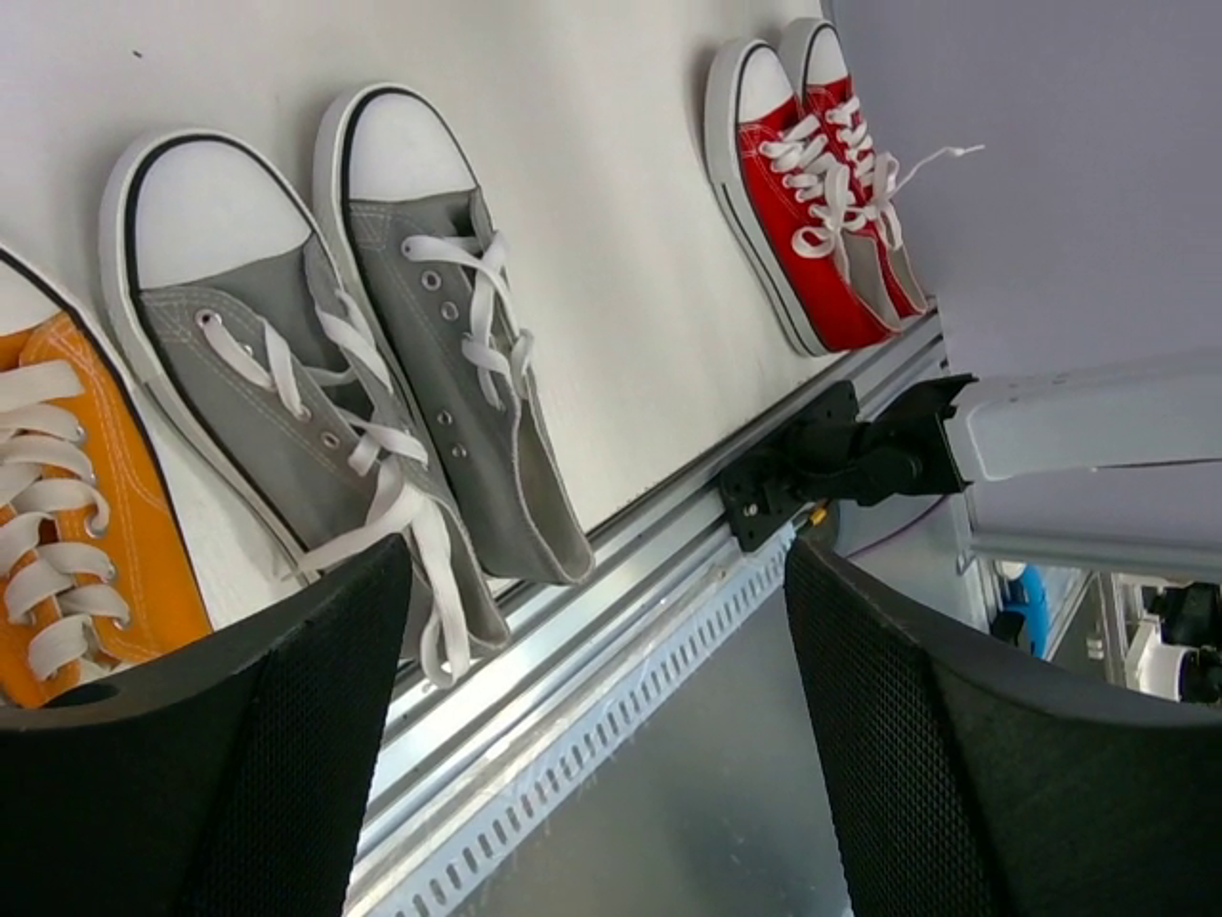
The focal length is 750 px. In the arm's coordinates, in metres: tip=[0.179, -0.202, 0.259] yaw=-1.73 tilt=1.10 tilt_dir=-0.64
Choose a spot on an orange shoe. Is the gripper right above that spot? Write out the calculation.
Orange shoe: at (100, 591)
Where the gripper would land: (228, 515)
Offset right in the image ≈ -0.057 m
Offset up in the image ≈ -0.021 m
Image right, in the arm's axes = (cos(yaw), sin(yaw)) = (cos(-1.73), sin(-1.73)) = (-0.159, -0.987)
Image up, in the arm's axes = (-sin(yaw), cos(yaw)) = (0.987, -0.159)
Move = offset right * image right + offset up * image up = -0.057 * (-0.159, -0.987) + (-0.021) * (0.987, -0.159) = (-0.012, 0.060) m
Goal = tip + move = (0.179, -0.202) + (-0.012, 0.060) = (0.167, -0.142) m
Distance to move = sqrt((-0.012)^2 + 0.060^2) = 0.061 m
Lined up (within 0.02 m)? 0.061 >= 0.02, so no
